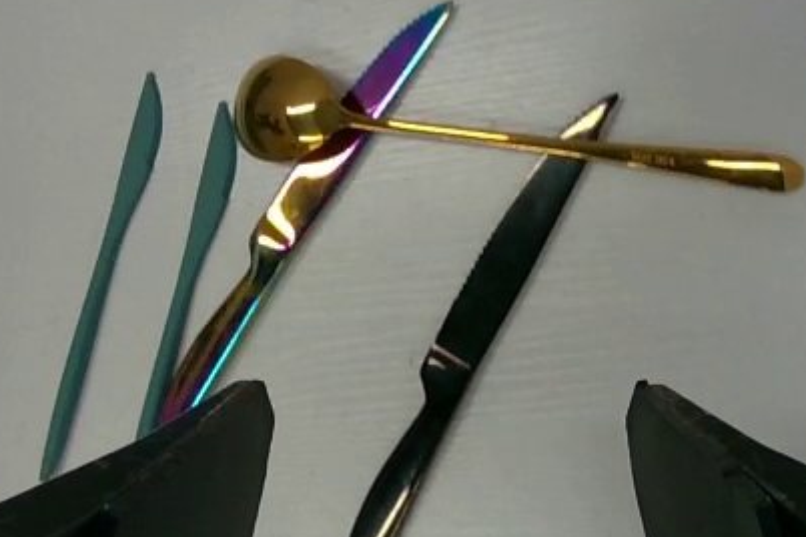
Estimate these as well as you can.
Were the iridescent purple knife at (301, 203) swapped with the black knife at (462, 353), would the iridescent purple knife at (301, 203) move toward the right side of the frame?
yes

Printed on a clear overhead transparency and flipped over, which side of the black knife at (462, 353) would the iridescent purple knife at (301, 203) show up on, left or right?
right

